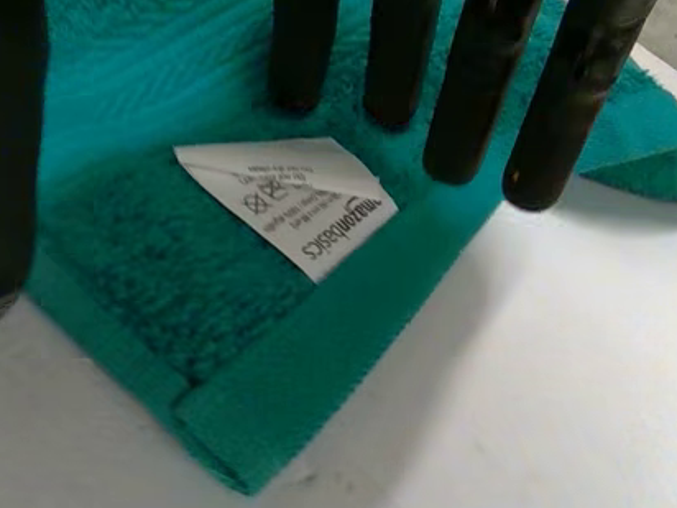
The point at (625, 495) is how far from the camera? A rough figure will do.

About 14 cm.

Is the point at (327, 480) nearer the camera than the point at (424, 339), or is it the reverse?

Looks like the point at (327, 480).

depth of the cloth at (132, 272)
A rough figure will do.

It's 12 cm away.

